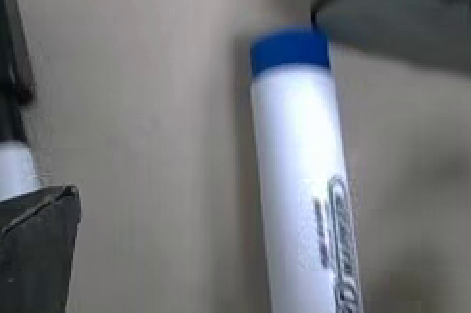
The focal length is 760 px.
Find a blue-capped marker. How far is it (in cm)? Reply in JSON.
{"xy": [314, 312], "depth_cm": 10.8}
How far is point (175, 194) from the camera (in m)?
0.127
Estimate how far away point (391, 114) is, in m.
0.126
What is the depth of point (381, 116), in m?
0.126
